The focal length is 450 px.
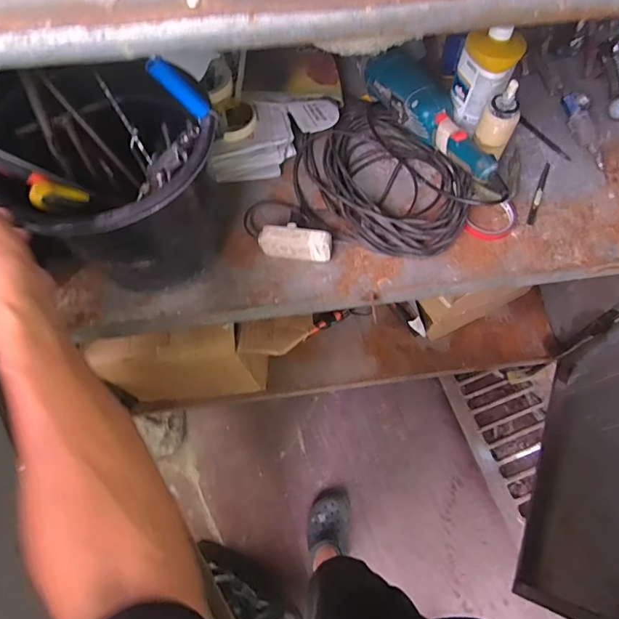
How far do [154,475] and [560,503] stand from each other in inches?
37.67

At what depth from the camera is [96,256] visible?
569 mm

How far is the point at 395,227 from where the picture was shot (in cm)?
65.6

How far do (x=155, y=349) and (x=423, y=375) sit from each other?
0.674 metres

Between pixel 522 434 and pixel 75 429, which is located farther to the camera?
pixel 522 434

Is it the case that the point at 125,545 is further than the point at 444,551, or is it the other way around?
the point at 444,551

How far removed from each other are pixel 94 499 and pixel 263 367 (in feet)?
2.767

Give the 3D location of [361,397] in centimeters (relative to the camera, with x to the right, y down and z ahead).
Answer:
(16.7, 26.3, 141.5)

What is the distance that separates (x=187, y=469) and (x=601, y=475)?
1.120 meters

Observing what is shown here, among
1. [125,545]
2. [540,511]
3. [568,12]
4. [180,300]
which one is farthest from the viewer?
[540,511]

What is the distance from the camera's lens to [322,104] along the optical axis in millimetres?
759

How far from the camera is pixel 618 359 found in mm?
890

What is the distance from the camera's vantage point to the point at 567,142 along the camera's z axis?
2.499 ft

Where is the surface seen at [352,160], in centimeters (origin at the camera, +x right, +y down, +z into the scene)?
(8.0, -27.4, 78.1)

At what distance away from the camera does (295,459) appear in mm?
1420

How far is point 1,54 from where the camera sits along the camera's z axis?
0.242m

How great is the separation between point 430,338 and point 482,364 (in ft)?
0.478

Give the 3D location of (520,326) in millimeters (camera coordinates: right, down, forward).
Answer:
(591, 42, 1220)

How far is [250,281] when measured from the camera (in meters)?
0.687

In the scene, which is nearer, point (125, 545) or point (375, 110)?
point (125, 545)

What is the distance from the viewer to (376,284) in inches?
26.54

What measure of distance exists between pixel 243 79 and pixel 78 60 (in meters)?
0.610

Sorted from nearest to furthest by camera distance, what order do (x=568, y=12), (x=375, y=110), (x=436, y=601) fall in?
(x=568, y=12), (x=375, y=110), (x=436, y=601)
